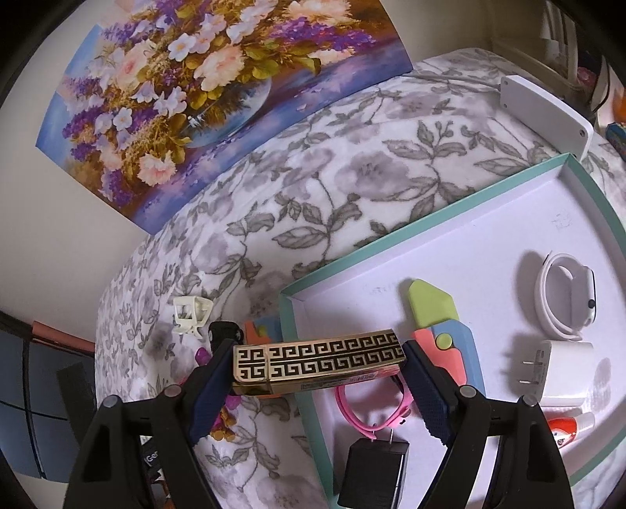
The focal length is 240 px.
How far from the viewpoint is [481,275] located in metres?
0.143

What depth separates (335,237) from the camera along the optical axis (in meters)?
0.213

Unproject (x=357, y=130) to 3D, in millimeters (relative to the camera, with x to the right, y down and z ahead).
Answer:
(45, -168, 239)

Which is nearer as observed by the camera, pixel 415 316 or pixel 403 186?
pixel 415 316

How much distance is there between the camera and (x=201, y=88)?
0.757ft

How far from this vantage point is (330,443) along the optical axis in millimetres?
148

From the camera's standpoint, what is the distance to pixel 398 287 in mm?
171

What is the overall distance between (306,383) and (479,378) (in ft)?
0.340

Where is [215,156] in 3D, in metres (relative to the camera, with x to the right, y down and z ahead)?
(-0.166, -0.194, 0.331)

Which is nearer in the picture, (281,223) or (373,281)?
(373,281)

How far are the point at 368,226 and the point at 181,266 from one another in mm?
283

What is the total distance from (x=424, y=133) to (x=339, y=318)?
0.206 m

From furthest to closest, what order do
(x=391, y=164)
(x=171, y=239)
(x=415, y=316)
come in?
(x=171, y=239) → (x=391, y=164) → (x=415, y=316)

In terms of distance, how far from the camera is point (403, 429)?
0.445ft

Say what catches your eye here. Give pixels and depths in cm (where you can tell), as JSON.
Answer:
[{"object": "black plug adapter", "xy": [374, 470], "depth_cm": 11.1}, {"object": "toy utility knife", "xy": [440, 313], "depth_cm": 13.9}, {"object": "long gold lighter", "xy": [319, 362], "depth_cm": 10.0}, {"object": "floral blanket", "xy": [352, 157], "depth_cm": 23.4}, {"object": "teal-rimmed tray", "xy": [448, 210], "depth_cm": 14.4}, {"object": "pink watch band", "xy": [372, 407]}]

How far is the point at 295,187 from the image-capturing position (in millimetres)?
252

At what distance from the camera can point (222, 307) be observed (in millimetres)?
252

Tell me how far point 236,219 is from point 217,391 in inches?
9.81
